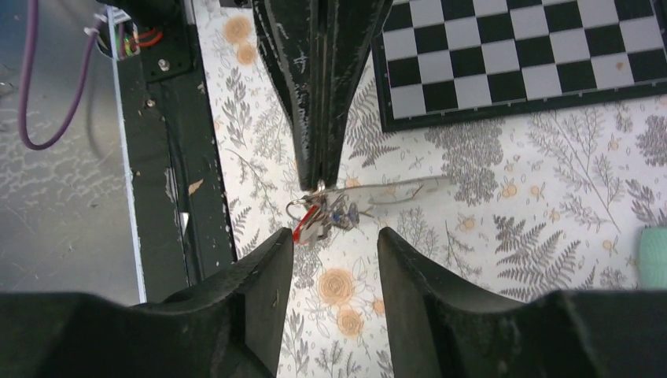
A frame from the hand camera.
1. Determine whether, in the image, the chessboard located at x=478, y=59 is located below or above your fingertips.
above
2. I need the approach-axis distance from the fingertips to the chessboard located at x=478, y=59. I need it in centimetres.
27.7
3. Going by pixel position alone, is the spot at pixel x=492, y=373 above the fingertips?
no
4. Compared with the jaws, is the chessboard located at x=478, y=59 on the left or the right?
right
